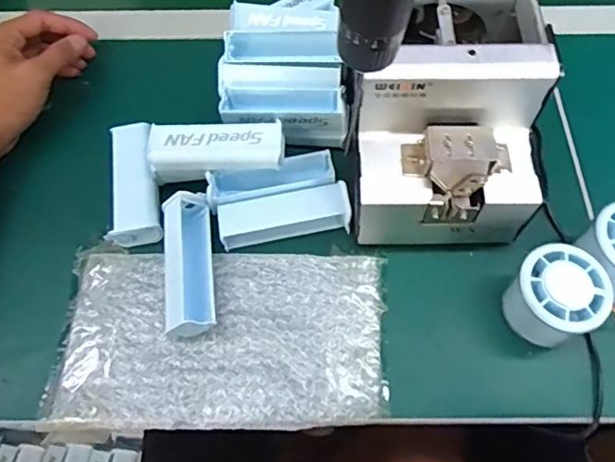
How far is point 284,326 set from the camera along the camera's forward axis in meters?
0.391

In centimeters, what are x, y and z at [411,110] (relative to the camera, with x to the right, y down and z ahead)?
(7.3, -8.4, 34.7)

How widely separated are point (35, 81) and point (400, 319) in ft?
1.158

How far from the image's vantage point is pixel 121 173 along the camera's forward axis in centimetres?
42.7

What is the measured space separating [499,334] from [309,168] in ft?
0.631

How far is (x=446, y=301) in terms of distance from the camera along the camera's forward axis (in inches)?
15.52

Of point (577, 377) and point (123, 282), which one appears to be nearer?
point (577, 377)

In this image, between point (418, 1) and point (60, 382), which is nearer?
point (418, 1)

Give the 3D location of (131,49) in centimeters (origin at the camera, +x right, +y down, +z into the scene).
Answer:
(-17.5, -18.4, 51.3)

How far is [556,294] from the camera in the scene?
33.1 cm

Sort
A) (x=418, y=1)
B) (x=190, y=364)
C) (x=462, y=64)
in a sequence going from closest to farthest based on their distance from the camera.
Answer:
(x=462, y=64)
(x=418, y=1)
(x=190, y=364)

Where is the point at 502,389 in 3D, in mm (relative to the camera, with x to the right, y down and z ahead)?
(136, 107, 367)

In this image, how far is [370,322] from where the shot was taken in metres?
0.390

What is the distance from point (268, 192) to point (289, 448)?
0.508 meters

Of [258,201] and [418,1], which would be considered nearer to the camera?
[418,1]

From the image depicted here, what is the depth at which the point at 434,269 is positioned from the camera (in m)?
0.404

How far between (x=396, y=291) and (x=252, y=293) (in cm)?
10.9

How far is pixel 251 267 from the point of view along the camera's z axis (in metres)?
0.411

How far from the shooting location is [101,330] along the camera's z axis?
1.306 ft

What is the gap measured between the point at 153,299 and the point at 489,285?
254 millimetres

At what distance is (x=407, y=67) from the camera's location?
0.303 meters

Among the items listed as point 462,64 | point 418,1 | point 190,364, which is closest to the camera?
point 462,64

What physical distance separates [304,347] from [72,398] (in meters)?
0.160
